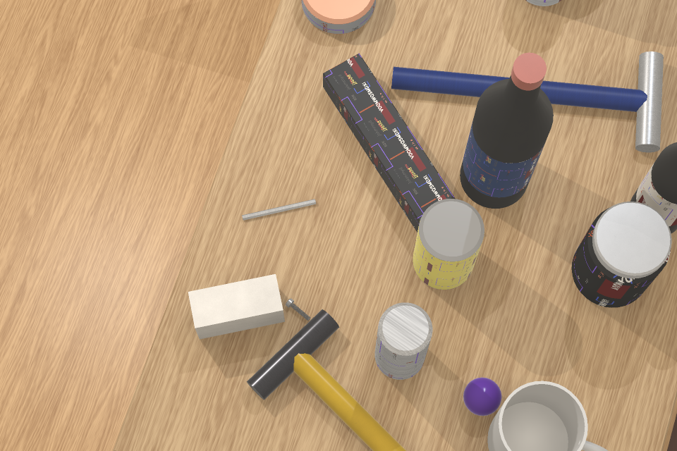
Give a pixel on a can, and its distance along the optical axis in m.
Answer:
[403, 340], 1.385 m

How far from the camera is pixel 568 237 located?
1555mm

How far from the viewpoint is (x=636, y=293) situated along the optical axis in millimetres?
1479

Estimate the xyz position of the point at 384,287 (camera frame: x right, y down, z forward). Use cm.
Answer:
(5.0, 6.6, 153.9)

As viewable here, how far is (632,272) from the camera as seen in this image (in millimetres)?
1411

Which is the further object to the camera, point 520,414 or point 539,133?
point 520,414

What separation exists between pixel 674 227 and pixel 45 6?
4.398 ft

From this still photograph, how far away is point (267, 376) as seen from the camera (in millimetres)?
1483

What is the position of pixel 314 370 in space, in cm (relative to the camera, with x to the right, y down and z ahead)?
(-2.5, 15.1, 148.6)

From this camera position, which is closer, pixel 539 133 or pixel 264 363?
pixel 539 133

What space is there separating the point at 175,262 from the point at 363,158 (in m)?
0.829

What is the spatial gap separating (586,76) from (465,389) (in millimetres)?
390

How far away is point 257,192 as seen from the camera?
5.149ft

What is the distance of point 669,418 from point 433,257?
1.022 feet

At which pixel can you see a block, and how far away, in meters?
(236, 306), 1.477 meters

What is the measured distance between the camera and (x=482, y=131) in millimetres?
1390

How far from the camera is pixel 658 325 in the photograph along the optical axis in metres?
1.527

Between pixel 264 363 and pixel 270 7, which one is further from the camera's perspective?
pixel 270 7

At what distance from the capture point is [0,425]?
2.266 metres
